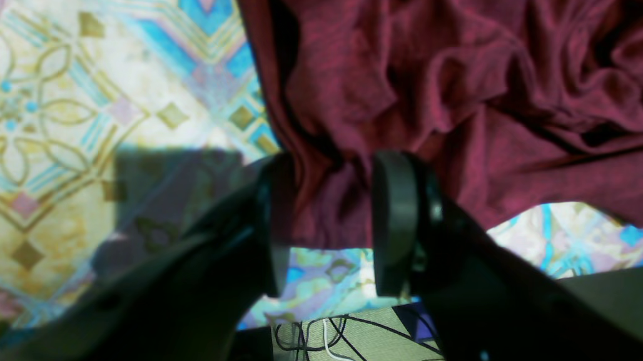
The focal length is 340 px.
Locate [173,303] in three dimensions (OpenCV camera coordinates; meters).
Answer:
(-0.028, 0.023, 0.065)

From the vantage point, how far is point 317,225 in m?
0.127

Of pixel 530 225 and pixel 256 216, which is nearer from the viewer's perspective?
pixel 256 216

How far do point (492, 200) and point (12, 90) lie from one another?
172mm

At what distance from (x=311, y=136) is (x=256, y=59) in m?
0.033

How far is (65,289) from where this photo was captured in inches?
4.82

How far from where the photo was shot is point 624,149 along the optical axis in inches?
5.72

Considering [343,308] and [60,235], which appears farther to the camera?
[343,308]

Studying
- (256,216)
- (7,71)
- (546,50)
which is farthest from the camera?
(546,50)

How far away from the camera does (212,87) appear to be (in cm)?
12.2

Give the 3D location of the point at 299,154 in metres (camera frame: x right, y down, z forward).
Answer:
(-0.008, -0.009, 0.124)

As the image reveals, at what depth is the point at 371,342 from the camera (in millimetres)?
1043

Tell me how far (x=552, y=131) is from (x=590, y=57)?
1.50 inches

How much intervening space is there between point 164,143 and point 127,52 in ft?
0.098

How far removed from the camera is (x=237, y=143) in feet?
0.416

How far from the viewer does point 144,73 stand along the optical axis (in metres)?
0.117

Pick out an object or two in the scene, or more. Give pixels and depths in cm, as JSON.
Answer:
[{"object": "t-shirt", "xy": [501, 60], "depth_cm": 12.7}, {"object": "table", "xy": [32, 92], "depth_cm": 11.1}]

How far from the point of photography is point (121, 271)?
125 millimetres
